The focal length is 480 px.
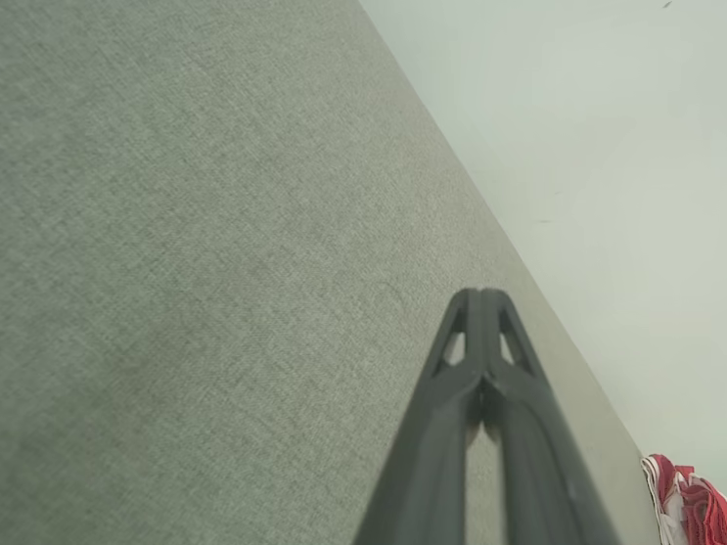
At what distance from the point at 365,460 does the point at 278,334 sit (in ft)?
0.216

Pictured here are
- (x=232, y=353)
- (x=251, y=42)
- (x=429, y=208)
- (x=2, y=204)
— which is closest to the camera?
(x=2, y=204)

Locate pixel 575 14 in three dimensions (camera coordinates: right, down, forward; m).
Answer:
(0.238, -0.296, 0.505)

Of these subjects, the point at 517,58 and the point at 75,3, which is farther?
the point at 517,58

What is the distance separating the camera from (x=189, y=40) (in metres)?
0.220

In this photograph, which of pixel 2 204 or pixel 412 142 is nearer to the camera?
pixel 2 204

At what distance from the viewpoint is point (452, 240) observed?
0.339 m

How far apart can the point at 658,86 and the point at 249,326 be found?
56.7cm

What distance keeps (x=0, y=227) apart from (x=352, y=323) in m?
0.128

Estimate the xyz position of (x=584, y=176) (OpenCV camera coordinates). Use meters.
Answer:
(0.296, -0.132, 0.599)

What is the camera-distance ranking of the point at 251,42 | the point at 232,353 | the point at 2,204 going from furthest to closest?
the point at 251,42
the point at 232,353
the point at 2,204

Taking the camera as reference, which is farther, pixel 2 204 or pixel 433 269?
pixel 433 269

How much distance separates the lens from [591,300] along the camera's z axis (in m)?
0.700

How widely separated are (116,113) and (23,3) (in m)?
0.041

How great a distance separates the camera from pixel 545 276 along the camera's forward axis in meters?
0.697

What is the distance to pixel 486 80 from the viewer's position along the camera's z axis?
0.575 m

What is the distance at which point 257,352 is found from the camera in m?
0.186

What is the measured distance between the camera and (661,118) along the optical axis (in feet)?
1.740

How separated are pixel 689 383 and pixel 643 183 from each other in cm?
40.6

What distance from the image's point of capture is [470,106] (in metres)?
0.596

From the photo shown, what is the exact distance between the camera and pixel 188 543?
148 mm

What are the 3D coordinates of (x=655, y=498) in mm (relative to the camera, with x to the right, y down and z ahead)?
(375, 296, 539)

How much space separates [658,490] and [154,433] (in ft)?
2.134
